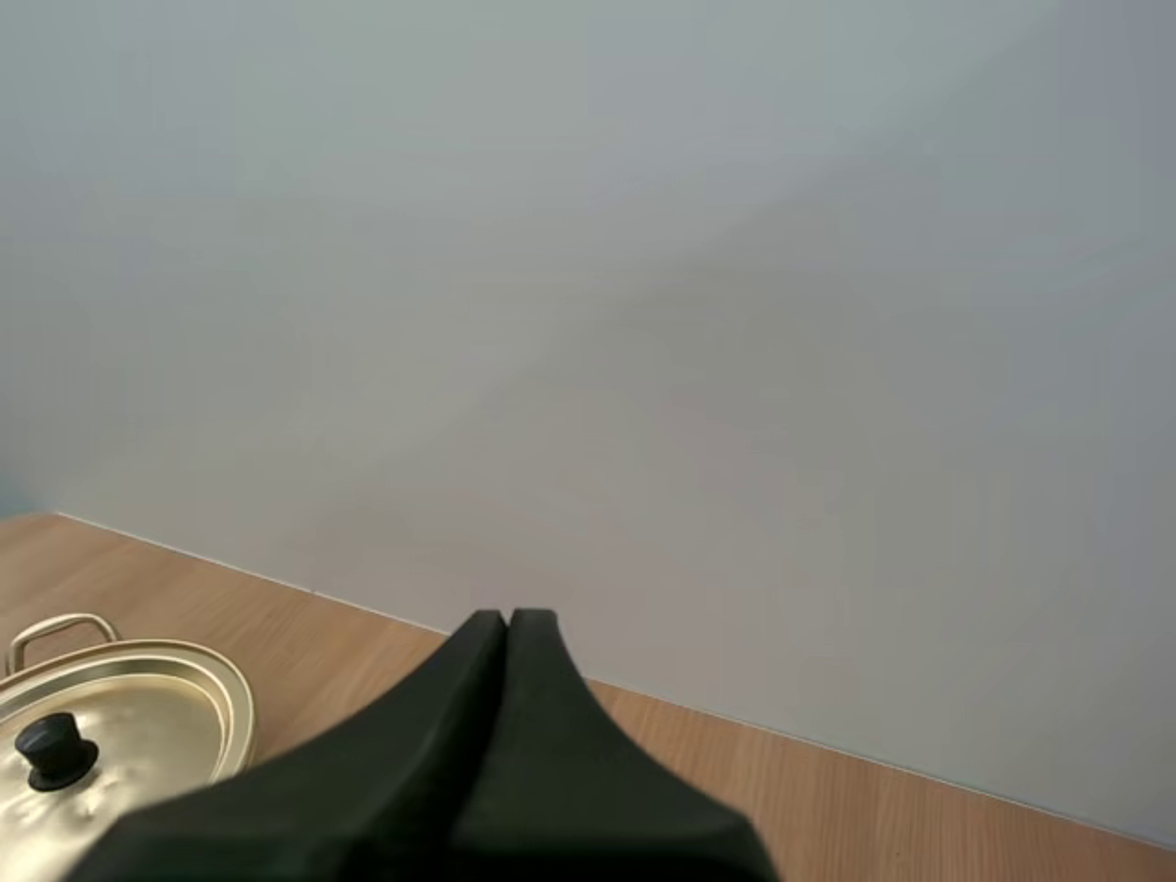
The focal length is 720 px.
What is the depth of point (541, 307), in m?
0.369
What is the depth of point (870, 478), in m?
0.345
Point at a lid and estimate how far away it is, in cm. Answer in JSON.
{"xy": [116, 726], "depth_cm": 35.8}
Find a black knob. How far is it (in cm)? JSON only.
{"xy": [50, 743], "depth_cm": 31.9}
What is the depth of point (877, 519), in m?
0.354
